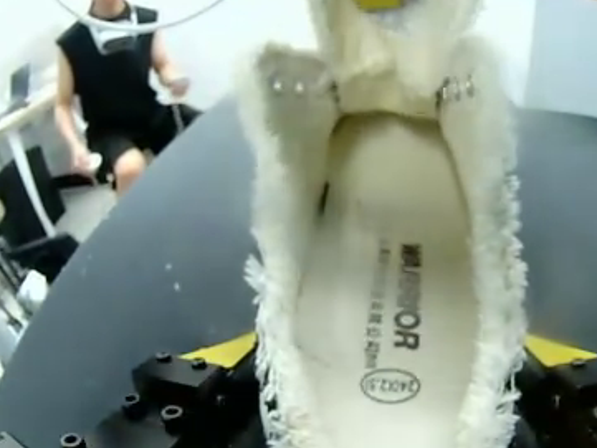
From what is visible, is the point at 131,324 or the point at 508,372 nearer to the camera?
the point at 508,372

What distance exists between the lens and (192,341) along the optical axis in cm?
14.3

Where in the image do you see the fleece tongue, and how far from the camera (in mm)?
(379, 38), 138 mm

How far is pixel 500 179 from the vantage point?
0.085 metres

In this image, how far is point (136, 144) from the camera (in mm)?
1215

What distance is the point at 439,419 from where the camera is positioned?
0.078 m

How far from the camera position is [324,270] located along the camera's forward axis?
5.00 inches

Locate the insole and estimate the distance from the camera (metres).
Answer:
(391, 318), 0.109 metres

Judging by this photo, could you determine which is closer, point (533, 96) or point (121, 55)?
point (533, 96)

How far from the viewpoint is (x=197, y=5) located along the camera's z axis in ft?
4.675

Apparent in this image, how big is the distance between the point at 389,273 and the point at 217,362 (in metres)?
0.066

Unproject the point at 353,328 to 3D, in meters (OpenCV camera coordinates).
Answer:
(0.017, 0.034, 0.110)

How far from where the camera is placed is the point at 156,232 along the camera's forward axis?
21.6 cm

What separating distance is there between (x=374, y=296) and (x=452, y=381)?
0.040 metres

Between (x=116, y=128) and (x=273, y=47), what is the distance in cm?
125.0

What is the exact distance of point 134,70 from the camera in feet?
3.498

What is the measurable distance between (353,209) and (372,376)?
0.068 metres

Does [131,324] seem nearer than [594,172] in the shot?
Yes

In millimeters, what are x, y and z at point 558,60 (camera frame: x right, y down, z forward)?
(259, -176, 262)
